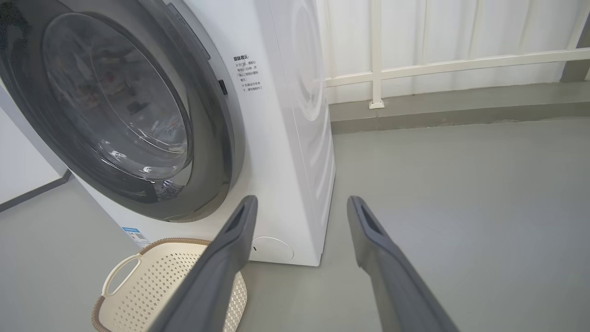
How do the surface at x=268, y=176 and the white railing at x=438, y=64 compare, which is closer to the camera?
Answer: The surface at x=268, y=176
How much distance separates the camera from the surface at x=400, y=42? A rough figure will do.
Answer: ~88 centimeters
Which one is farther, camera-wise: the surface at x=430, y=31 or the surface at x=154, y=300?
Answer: The surface at x=430, y=31
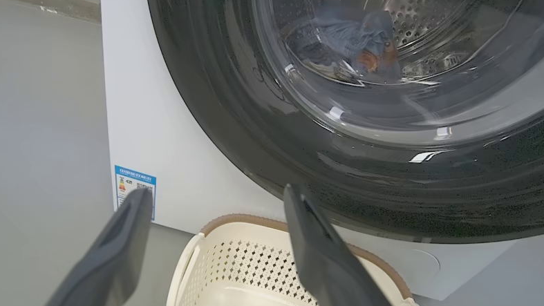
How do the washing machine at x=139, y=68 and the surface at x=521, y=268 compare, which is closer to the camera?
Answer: The washing machine at x=139, y=68
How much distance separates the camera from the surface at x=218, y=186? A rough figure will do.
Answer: ~46 centimeters
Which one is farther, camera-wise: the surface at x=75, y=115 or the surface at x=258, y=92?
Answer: The surface at x=75, y=115
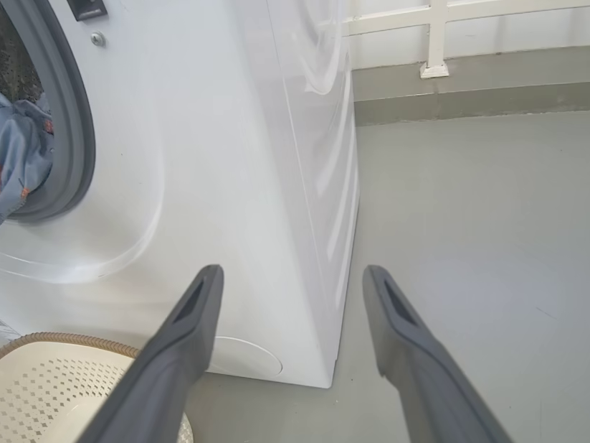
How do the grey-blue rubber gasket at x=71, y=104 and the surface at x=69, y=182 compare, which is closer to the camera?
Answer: The grey-blue rubber gasket at x=71, y=104
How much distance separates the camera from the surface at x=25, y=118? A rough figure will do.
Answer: ~30 centimeters
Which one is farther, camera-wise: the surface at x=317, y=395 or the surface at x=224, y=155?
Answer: The surface at x=317, y=395
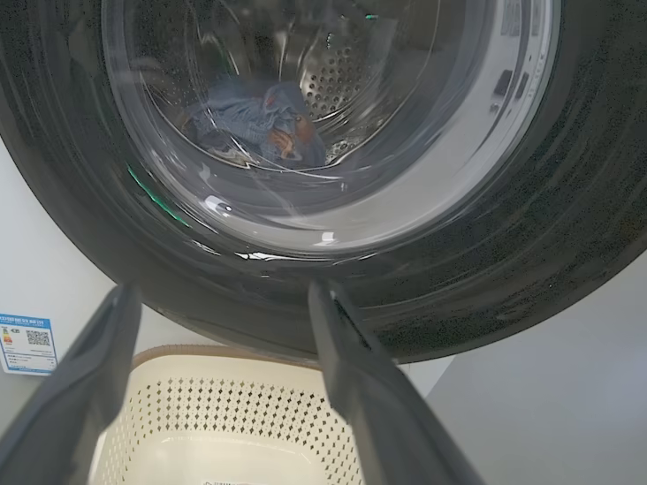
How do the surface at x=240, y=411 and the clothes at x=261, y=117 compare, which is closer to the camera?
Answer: The clothes at x=261, y=117
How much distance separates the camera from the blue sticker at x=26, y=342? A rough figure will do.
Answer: ~44 centimeters
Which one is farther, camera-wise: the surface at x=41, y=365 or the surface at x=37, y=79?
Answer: The surface at x=41, y=365
